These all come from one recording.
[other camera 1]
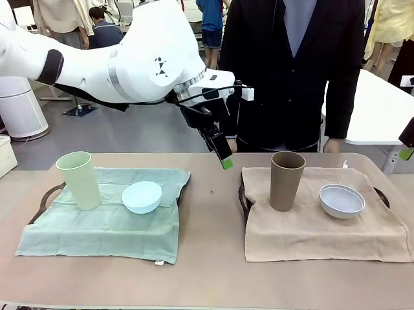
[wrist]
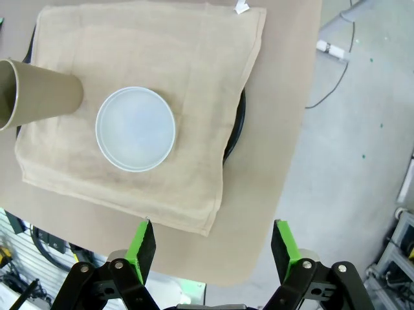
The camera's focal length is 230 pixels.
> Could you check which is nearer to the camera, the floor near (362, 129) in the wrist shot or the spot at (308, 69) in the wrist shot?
Going with the spot at (308, 69) in the wrist shot.
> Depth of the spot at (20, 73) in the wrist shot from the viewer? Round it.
Close to 18 centimeters.
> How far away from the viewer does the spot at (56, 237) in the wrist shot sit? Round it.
I'd say 56 centimeters.
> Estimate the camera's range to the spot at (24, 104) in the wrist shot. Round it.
Close to 19 centimeters.
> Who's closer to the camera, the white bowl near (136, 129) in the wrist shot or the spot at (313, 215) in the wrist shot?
The white bowl near (136, 129) in the wrist shot, it seems.
